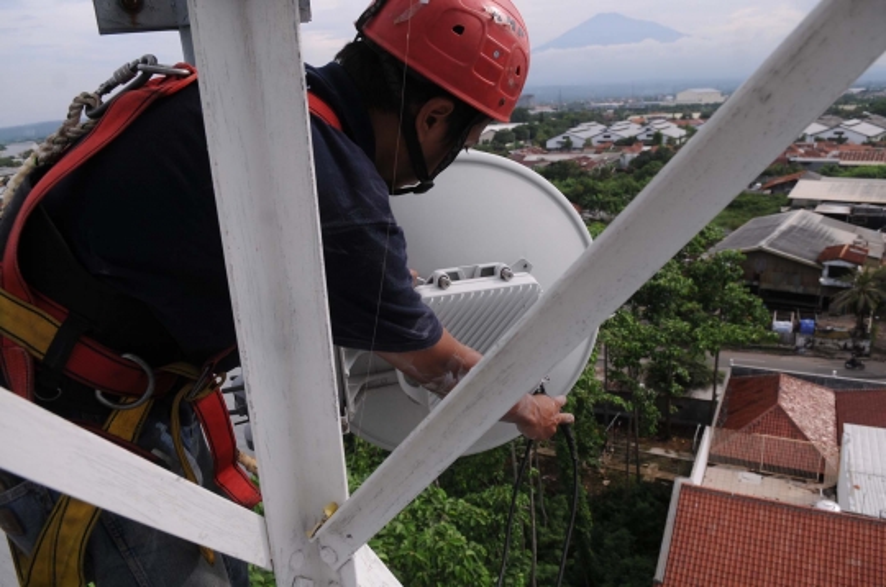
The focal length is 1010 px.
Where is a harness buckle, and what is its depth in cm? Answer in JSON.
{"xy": [143, 395], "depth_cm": 153.2}
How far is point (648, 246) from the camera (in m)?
1.15
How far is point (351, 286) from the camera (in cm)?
136.3
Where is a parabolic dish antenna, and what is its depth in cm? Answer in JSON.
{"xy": [473, 284], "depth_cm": 188.3}
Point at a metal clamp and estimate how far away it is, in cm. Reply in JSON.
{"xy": [137, 82], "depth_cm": 147.7}
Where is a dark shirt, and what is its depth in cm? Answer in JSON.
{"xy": [182, 238], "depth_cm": 137.3}
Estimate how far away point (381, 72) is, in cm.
154.0
